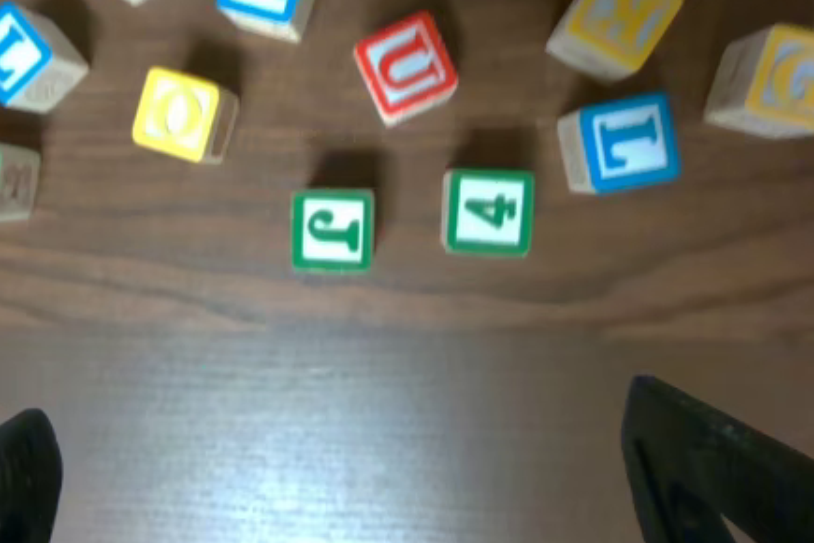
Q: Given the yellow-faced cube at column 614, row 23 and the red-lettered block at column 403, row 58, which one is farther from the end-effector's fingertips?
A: yellow-faced cube
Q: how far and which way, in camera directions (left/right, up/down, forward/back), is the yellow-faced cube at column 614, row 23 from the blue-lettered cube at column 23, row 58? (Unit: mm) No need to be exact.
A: 223 to the right, 5 up, 29 back
